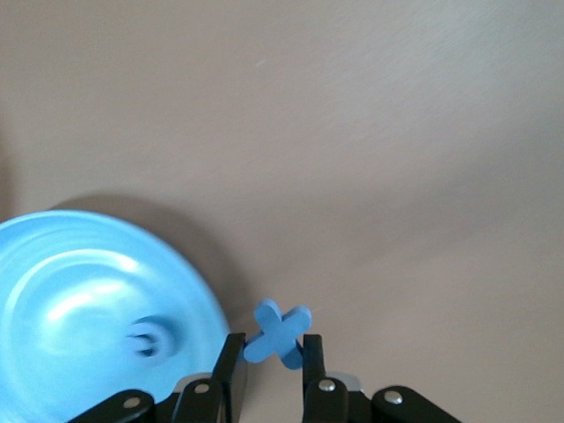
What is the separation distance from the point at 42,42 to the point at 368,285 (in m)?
0.257

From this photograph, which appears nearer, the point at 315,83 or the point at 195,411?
the point at 195,411

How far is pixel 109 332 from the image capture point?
269 millimetres

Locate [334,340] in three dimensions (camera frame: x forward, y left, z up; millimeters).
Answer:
(257, -35, -86)

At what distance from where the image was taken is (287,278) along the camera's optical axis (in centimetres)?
25.4

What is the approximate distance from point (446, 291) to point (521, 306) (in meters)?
0.049

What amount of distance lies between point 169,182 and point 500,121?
0.683 feet

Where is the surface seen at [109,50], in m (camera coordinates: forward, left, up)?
(0.245, 0.107, 0.100)

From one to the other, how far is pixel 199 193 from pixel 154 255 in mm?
47

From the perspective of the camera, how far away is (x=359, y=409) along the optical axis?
0.363ft

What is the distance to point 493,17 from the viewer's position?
21.9 centimetres

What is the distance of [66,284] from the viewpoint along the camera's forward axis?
0.267m

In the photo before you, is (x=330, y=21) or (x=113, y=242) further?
(x=113, y=242)

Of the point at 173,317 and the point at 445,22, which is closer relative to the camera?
the point at 445,22

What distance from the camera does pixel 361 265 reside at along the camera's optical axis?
0.248 metres

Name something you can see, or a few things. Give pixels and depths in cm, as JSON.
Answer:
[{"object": "blue plate", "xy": [66, 303], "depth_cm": 26.9}]

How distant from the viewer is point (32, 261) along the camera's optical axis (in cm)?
26.3

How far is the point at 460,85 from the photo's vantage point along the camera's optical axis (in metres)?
0.226
